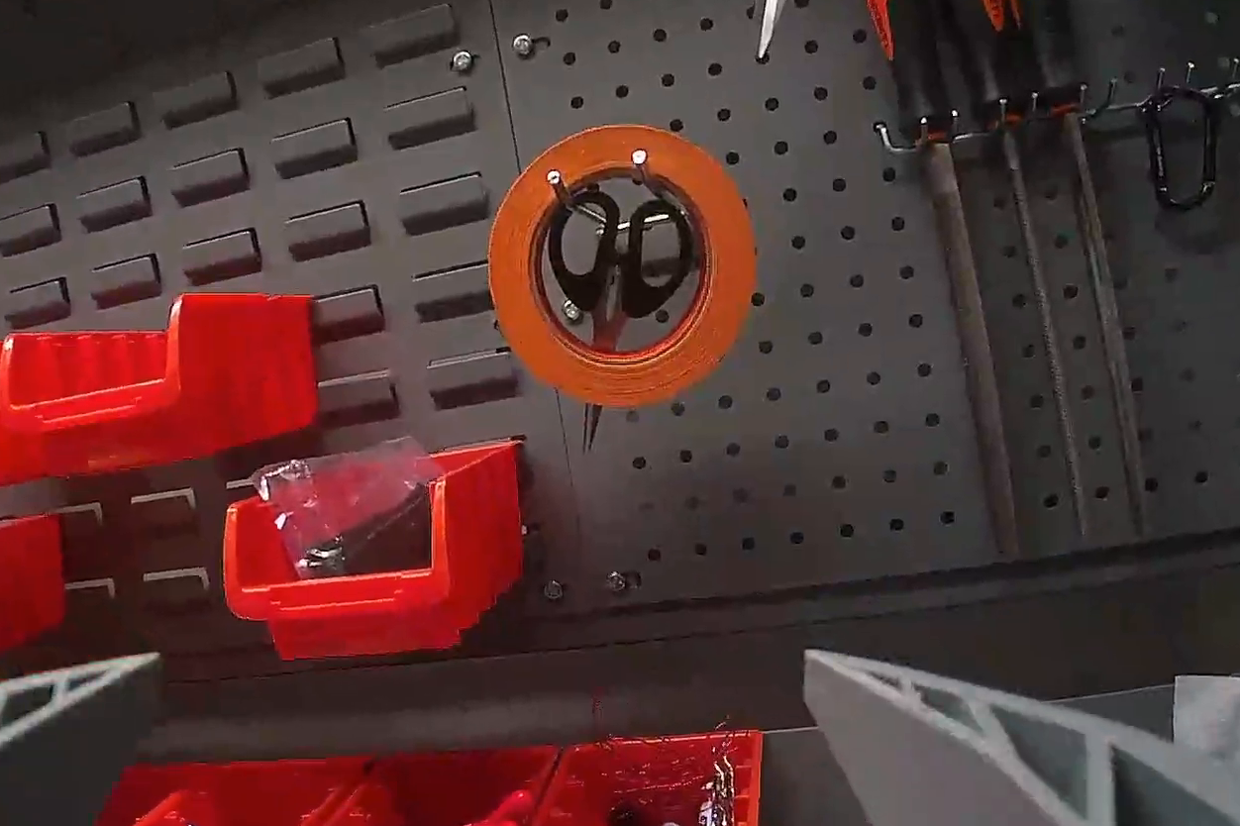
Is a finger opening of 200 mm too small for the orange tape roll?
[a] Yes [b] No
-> [b] No
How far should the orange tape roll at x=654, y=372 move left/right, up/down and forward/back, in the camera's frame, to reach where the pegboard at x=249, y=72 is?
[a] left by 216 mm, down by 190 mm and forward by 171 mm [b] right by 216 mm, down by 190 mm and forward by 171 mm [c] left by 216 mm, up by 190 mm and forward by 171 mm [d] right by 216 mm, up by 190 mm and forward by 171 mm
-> [c] left by 216 mm, up by 190 mm and forward by 171 mm
